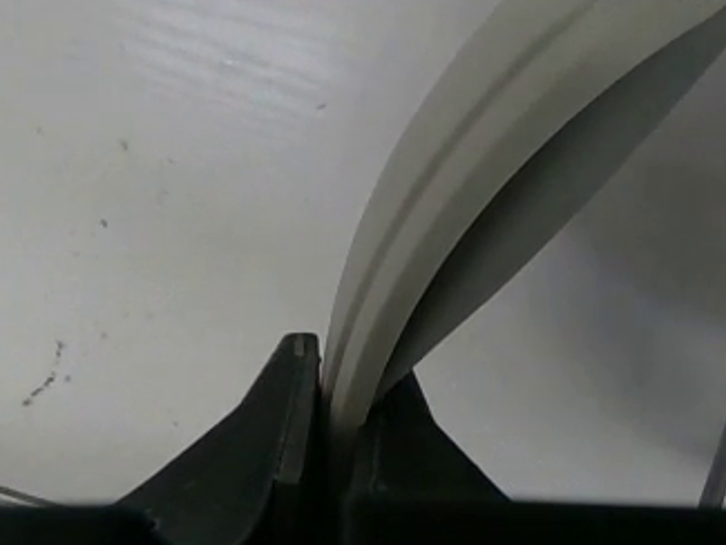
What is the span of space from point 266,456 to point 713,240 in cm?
16.5

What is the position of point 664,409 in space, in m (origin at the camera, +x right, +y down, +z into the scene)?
(0.089, 0.041, 0.257)

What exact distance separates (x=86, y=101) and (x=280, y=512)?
0.606ft

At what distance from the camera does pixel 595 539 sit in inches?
1.35

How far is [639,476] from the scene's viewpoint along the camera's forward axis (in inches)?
10.80

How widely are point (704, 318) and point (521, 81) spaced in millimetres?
166

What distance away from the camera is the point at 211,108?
231 mm

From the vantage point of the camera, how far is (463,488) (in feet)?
0.276

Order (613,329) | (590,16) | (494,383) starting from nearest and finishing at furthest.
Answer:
(590,16)
(613,329)
(494,383)

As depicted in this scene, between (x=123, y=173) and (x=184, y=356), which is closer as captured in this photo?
(x=123, y=173)

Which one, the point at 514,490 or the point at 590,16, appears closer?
the point at 590,16

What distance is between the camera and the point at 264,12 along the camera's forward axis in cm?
21.3

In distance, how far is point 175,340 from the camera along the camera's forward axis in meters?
0.283

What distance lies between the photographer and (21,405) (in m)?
0.318

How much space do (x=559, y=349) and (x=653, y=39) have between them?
172 millimetres

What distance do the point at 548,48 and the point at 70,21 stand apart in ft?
0.554

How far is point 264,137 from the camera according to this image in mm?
233

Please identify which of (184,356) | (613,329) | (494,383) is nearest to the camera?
(613,329)

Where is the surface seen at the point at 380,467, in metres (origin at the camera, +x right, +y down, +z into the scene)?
(0.002, 0.020, 0.091)

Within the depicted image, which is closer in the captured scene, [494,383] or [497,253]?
[497,253]

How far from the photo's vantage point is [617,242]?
22.8 centimetres

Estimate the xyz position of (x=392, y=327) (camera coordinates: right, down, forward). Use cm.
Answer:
(0.3, 0.6, 10.2)

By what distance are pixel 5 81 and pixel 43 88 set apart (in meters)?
0.011
